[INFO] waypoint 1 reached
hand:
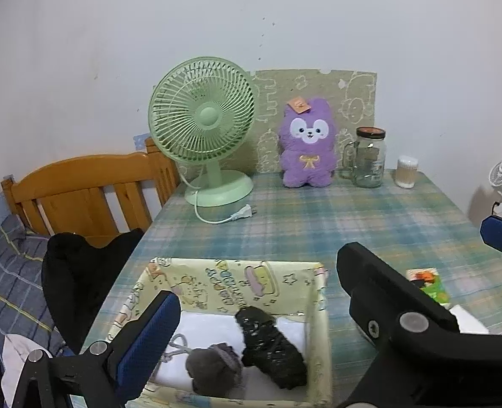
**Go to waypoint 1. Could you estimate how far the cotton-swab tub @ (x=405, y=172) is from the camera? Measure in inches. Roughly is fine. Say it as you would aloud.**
twenty-two inches

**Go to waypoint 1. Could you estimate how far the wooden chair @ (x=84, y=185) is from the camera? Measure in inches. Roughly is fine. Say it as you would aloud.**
thirty inches

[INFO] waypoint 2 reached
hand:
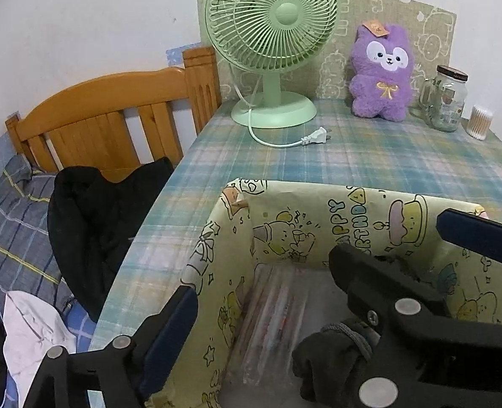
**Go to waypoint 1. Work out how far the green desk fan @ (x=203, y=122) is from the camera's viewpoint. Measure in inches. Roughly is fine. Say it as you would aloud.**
eighteen inches

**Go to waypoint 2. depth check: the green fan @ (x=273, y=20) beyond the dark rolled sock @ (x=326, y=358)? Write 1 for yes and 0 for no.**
1

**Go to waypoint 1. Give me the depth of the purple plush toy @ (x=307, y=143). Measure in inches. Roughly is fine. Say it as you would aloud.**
twenty-three inches

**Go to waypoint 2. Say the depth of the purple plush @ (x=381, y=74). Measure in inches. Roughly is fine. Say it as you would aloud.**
sixteen inches

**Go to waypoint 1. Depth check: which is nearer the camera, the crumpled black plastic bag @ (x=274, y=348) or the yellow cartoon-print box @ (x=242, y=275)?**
the crumpled black plastic bag

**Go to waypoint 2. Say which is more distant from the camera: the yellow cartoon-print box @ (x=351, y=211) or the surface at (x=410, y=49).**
the surface at (x=410, y=49)

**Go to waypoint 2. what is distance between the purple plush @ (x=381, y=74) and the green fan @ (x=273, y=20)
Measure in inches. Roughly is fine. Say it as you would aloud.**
ten inches

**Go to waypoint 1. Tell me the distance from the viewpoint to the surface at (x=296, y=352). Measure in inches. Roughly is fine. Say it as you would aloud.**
nine inches

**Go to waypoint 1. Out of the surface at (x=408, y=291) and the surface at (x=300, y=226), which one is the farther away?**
the surface at (x=300, y=226)

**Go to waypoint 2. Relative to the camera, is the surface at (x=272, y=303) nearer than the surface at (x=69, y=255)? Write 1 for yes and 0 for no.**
1

